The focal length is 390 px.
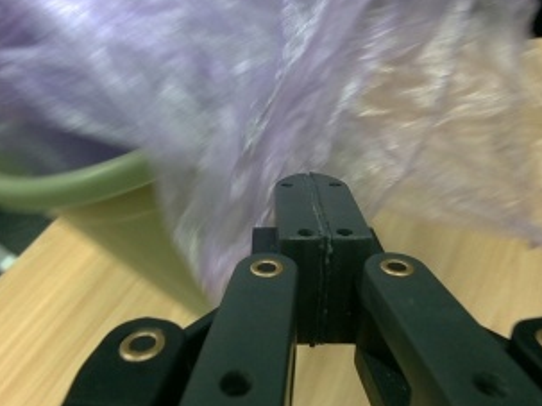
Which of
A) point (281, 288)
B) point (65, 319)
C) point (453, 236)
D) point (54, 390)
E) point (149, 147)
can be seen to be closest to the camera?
point (281, 288)

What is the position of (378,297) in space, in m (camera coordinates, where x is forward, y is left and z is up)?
(0.068, -0.019, -0.017)

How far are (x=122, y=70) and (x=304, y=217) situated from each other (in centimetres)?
6.9

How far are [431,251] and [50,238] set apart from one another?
1.380 feet

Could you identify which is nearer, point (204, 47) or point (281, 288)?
point (281, 288)

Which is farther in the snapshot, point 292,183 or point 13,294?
point 13,294

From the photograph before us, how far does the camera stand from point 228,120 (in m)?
0.108

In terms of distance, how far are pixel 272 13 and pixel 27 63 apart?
0.076 metres

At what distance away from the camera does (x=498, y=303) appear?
24.8 cm

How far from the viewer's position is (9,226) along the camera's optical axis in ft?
5.746

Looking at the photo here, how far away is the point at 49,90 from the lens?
11.2 cm

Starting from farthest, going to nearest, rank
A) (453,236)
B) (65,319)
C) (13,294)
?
(13,294)
(65,319)
(453,236)

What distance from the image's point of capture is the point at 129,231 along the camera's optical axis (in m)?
0.166

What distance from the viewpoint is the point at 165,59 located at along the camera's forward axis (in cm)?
11.5

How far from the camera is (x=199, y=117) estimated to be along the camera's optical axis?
0.355 ft

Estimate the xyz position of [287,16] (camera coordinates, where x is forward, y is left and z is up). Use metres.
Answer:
(0.123, -0.005, 0.059)

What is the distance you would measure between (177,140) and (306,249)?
0.048 metres

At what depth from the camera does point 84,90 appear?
112 millimetres

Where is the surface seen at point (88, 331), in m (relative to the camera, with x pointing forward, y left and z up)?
(0.347, 0.163, -0.115)

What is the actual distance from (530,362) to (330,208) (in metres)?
0.050

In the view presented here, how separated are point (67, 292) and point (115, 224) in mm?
282

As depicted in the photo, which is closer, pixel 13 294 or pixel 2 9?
pixel 2 9

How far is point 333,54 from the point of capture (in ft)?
0.386
